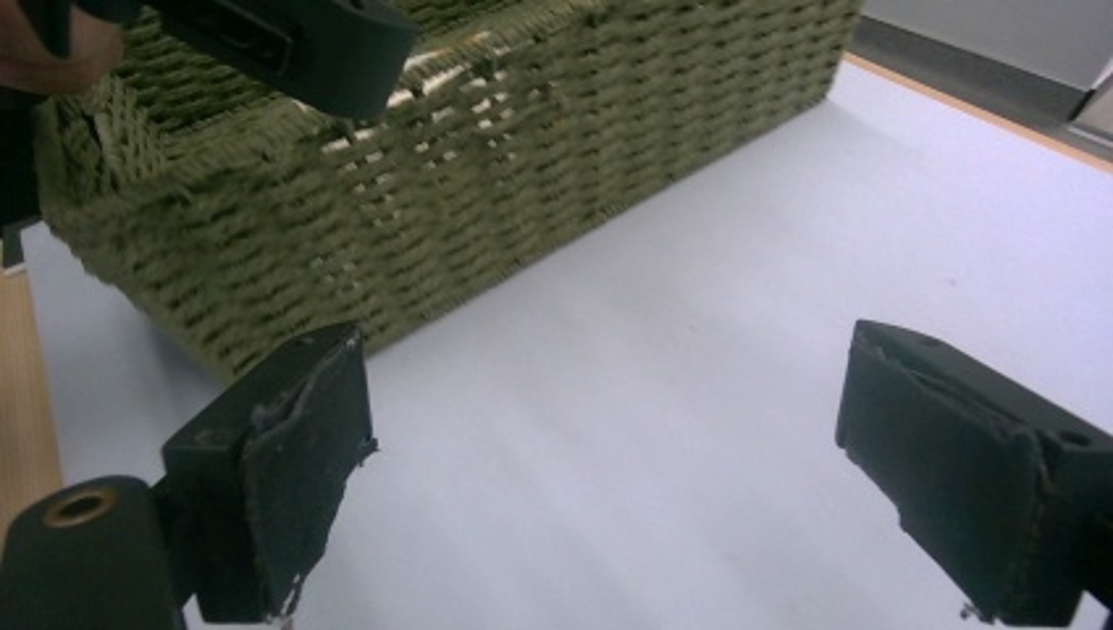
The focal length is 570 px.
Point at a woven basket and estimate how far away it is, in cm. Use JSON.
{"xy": [276, 219], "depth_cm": 19.3}
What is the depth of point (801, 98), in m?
0.341
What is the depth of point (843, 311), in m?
0.264
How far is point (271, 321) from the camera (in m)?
0.218
